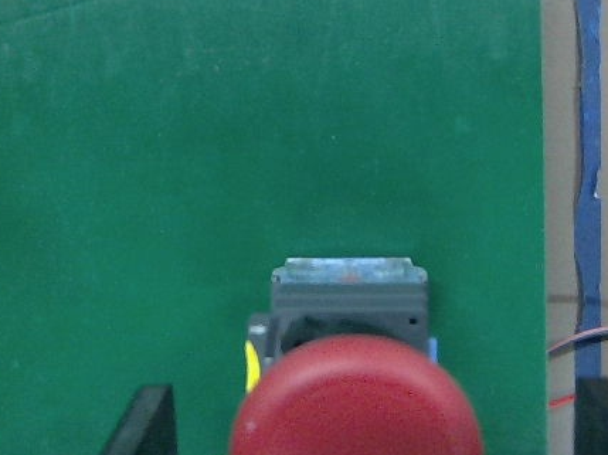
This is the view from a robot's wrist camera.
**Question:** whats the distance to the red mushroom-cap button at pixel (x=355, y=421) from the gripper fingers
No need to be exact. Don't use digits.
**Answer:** Three centimetres.

